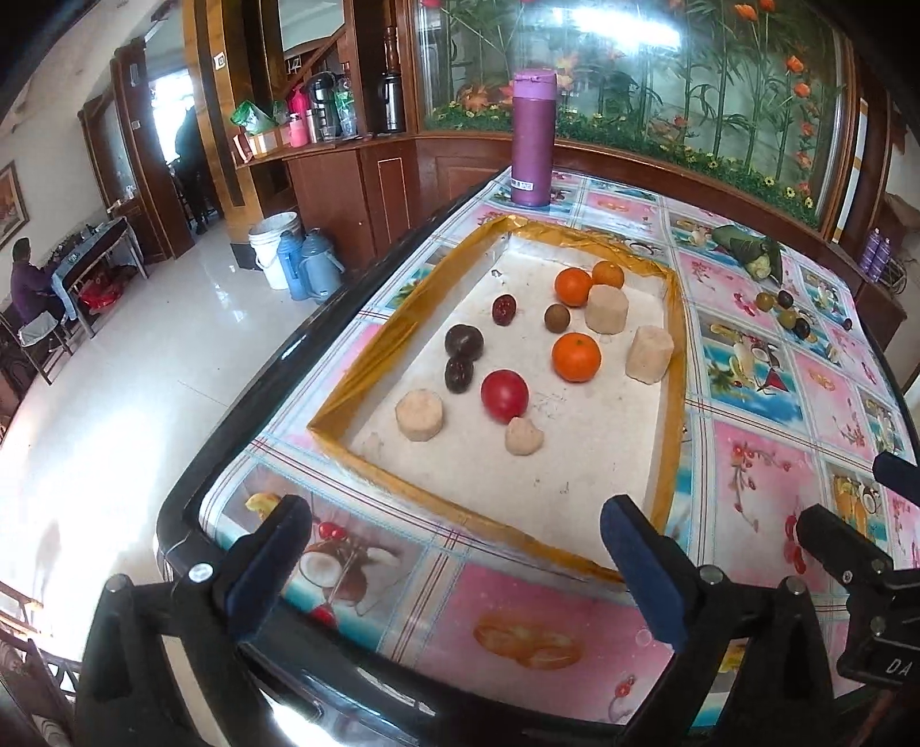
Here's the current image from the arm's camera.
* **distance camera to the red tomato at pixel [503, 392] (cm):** 20.6
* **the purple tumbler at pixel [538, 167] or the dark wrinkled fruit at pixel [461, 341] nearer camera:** dark wrinkled fruit
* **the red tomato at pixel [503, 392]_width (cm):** 2.8
